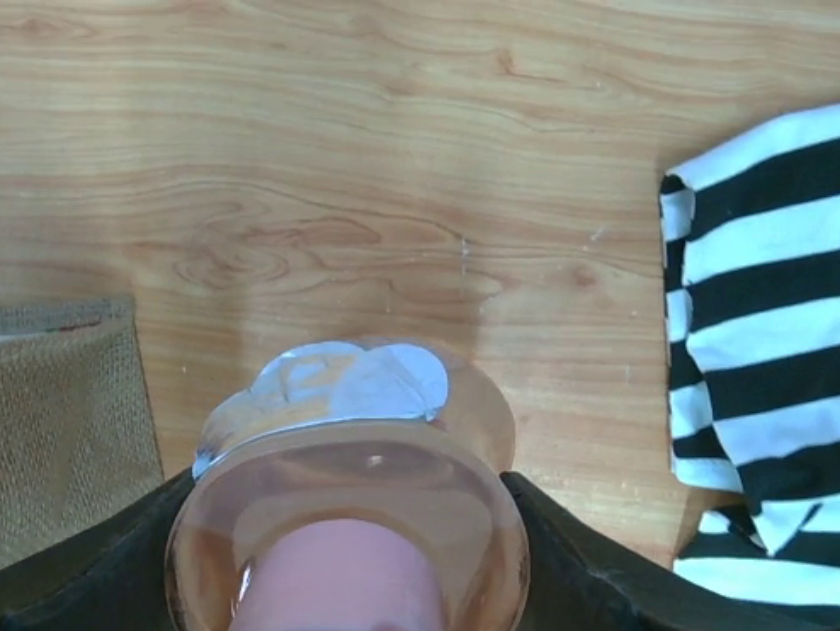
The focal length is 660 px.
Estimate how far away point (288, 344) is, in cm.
26.9
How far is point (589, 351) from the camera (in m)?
0.263
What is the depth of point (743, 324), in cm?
24.9
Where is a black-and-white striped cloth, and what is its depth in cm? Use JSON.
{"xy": [796, 228], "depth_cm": 23.8}
